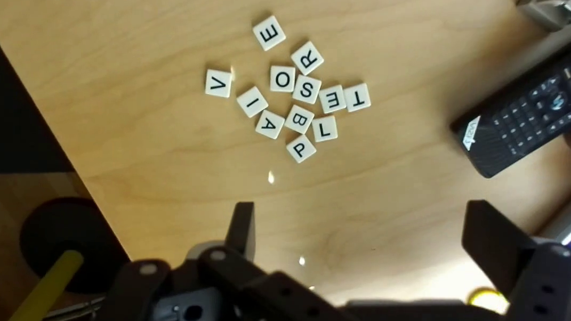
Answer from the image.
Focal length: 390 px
depth difference (point <66, 72> farther than point <135, 291>) (centimeters) = 19.7
the black rectangular plastic remote control at <544, 99> depth value (centimeters) = 28.9
point <372, 29> camera depth (centimeters) = 29.2
